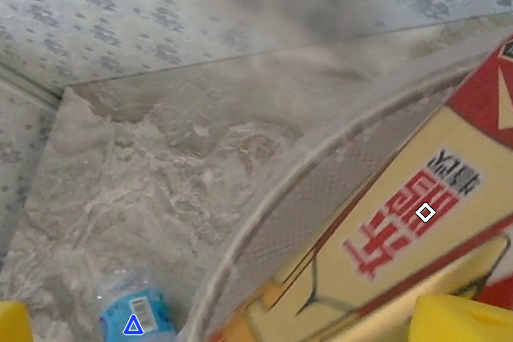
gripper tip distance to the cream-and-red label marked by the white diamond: 5.7 centimetres
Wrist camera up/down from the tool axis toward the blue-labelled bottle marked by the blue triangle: down
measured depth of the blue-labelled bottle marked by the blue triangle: 47.5 centimetres
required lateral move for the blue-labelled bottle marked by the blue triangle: left
